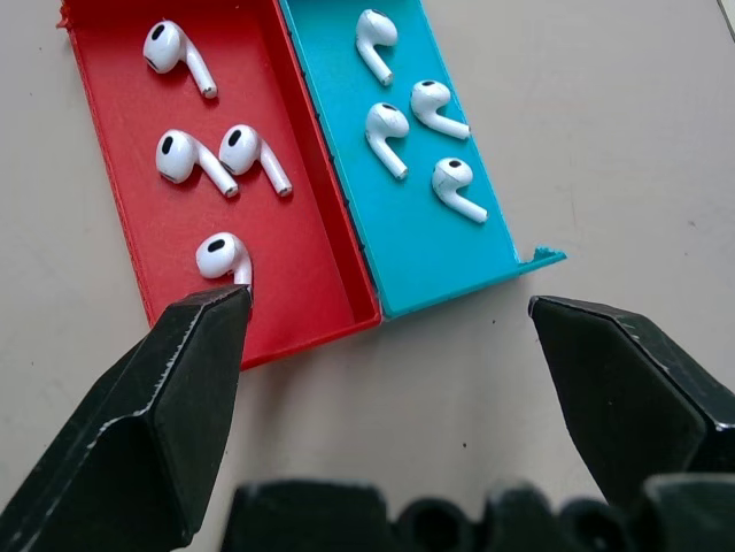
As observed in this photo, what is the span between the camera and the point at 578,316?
0.273 ft

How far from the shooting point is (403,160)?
0.614 feet

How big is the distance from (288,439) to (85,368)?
0.07 m

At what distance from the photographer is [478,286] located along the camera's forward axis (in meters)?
0.15

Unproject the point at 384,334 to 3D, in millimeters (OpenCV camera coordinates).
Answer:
(8, 22, 170)

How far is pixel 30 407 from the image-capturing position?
143 millimetres

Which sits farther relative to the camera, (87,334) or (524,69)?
(524,69)

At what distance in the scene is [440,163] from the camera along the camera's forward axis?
0.18 m

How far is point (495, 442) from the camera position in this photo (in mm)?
167

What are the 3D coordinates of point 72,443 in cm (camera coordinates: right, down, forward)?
(-3.5, 2.0, 5.4)

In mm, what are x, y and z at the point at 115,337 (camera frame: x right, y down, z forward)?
(-83, 21, 152)

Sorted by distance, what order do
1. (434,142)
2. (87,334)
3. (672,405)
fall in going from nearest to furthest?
(672,405), (87,334), (434,142)

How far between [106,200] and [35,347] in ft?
0.18

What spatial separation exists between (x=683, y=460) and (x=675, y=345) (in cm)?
1.7

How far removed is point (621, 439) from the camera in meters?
0.07

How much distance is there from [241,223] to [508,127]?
0.12 m

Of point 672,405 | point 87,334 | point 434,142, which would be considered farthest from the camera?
point 434,142

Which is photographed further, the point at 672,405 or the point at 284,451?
the point at 284,451

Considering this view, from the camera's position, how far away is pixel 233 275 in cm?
15.9

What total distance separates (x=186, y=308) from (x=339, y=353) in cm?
9.5

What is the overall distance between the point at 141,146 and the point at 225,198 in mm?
36

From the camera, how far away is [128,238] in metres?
0.16
